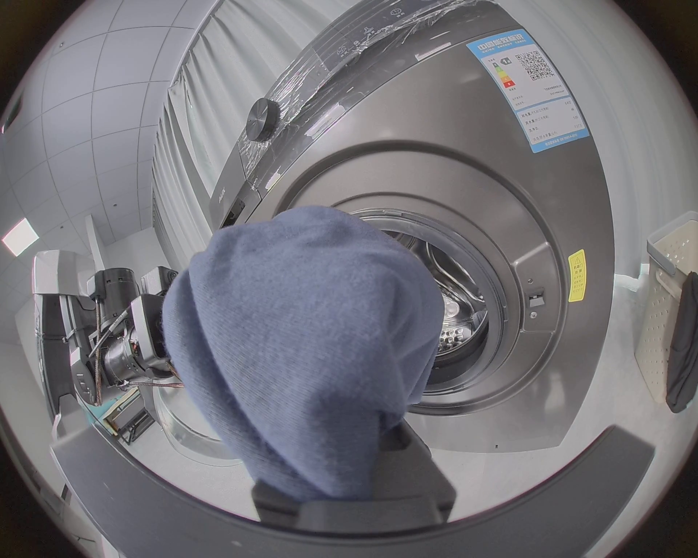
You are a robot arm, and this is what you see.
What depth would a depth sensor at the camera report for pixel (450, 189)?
153 millimetres

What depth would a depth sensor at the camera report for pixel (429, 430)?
344 millimetres

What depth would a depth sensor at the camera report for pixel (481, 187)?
136 millimetres

